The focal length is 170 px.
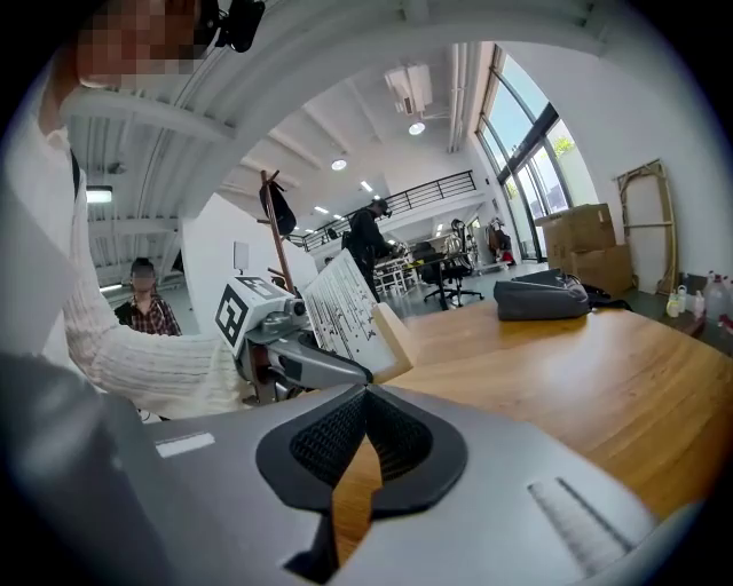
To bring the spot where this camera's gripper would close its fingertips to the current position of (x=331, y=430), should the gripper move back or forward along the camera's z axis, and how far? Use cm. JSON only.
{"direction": "back", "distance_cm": 3.6}

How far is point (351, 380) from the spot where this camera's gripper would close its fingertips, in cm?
3.4

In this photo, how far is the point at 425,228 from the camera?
568.9 centimetres

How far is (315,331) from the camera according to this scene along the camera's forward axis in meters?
0.197

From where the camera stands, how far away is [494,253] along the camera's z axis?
4841 millimetres

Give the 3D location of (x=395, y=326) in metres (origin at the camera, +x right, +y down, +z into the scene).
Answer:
(0.025, 0.027, 0.151)

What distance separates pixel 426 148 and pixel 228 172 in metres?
6.157

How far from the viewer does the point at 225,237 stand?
2.485 metres

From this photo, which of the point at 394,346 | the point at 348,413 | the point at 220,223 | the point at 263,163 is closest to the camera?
the point at 348,413

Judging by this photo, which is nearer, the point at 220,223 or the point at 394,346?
the point at 394,346

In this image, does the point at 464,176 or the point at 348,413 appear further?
the point at 464,176

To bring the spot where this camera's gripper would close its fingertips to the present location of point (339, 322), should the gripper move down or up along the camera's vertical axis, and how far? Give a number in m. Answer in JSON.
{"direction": "up", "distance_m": 0.025}

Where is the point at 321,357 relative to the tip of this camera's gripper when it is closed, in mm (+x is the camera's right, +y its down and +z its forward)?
(-34, 2, 40)

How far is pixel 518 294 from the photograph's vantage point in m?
0.463

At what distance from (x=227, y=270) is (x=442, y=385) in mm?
3339

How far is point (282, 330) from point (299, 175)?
6.462m

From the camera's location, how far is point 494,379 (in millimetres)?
286

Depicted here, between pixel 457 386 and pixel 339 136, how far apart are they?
6272mm

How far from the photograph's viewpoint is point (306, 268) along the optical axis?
16.654 ft

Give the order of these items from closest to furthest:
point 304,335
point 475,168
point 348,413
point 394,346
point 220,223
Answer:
point 348,413 → point 394,346 → point 304,335 → point 220,223 → point 475,168

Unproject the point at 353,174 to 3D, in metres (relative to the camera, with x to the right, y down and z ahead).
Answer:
(-0.467, -4.140, 5.167)

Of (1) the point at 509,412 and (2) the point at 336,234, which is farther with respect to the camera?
(2) the point at 336,234

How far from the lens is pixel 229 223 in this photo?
2.649m

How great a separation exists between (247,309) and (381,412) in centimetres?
14.6

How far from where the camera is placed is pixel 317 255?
5874 mm

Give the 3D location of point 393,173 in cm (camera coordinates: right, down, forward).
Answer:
(90.8, -423.4, 519.7)

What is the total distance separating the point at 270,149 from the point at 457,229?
5.262 meters
